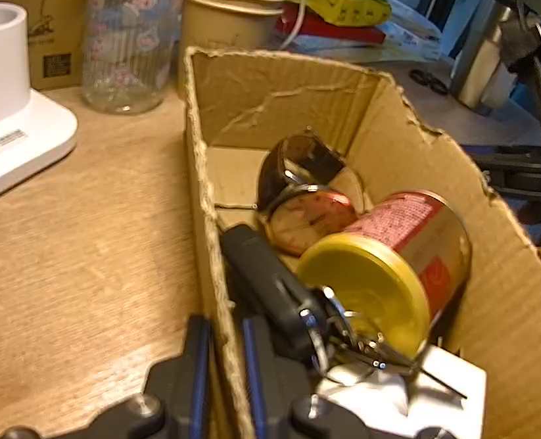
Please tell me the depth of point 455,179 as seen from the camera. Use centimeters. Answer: ~18.4 centimeters
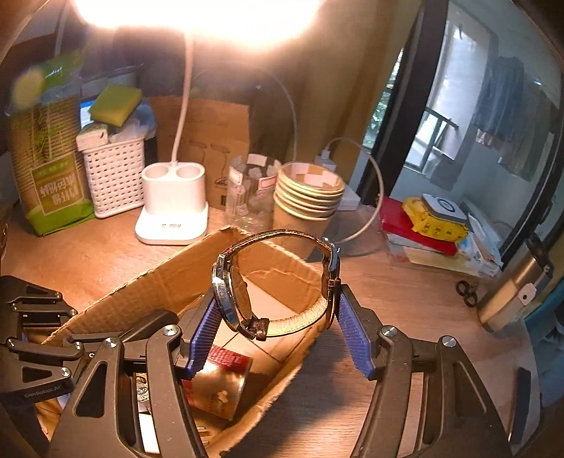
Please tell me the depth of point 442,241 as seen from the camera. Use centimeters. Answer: ~32.4 centimeters
